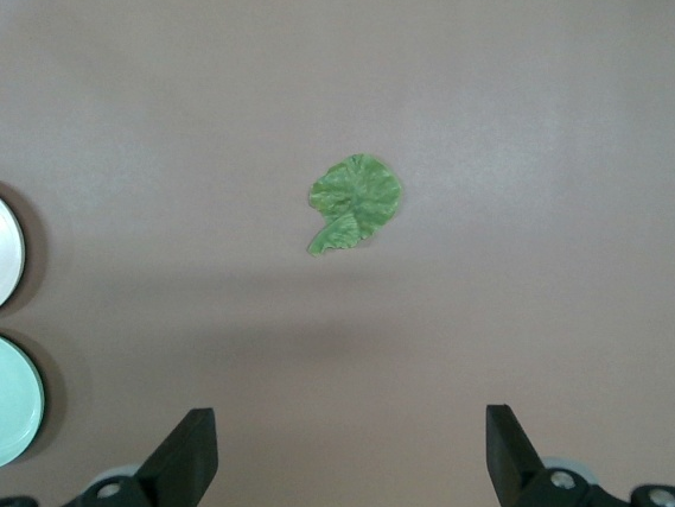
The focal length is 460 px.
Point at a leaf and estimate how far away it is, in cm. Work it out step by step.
Location: (357, 196)
Edge pixels: (326, 173), (366, 236)
Apparent size = sqrt((366 - 326)^2 + (236 - 173)^2) = 75 px
Actual size: about 9.8 cm
Distance = focal length * actual size / apparent size = 460 * 9.8 / 75 = 60.1 cm
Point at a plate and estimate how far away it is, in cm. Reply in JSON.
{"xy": [21, 394], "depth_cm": 62.1}
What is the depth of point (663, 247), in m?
0.59
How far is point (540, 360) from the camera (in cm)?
60.9
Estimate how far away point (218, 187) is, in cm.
60.9
